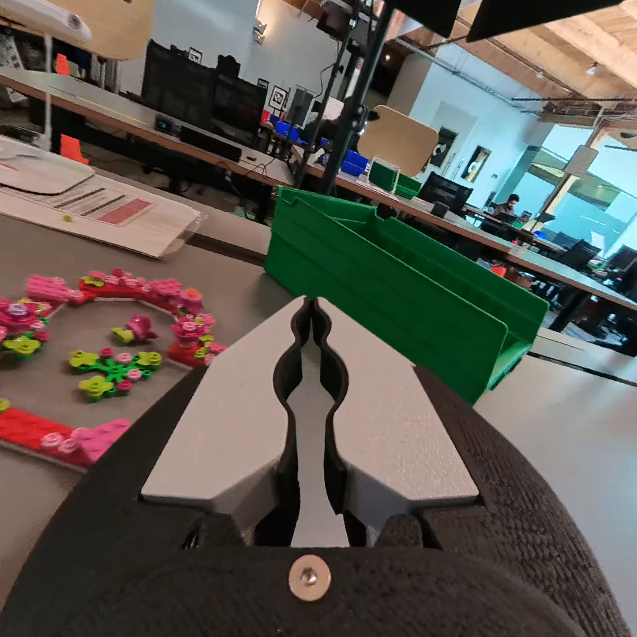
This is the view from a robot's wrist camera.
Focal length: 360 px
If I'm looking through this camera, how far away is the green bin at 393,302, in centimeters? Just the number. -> 33
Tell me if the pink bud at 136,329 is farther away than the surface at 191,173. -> No
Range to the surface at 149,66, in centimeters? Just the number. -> 227
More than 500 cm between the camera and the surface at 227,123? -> No
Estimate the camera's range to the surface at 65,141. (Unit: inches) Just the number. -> 102
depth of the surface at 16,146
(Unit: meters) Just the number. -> 0.47
